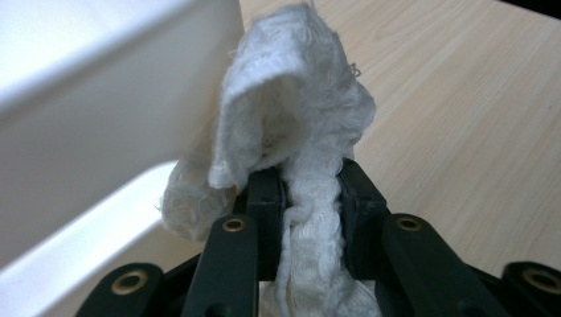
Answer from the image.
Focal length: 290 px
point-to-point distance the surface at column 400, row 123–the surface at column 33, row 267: 27cm.
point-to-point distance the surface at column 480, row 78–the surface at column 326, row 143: 23cm.
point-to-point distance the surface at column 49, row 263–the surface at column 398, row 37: 34cm.
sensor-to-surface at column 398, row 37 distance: 28cm.
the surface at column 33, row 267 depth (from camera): 18cm.
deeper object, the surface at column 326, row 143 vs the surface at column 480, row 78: The surface at column 480, row 78.
